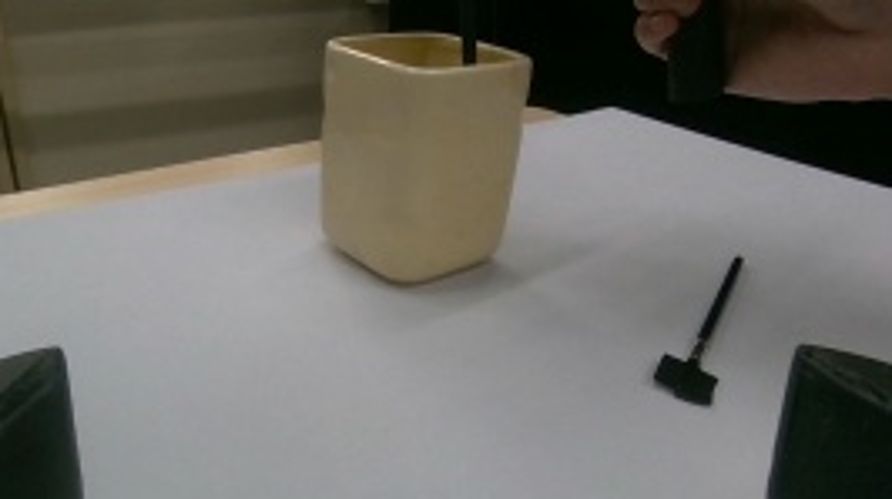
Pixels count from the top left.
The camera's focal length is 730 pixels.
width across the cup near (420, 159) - 10 cm
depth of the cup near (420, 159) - 34 cm
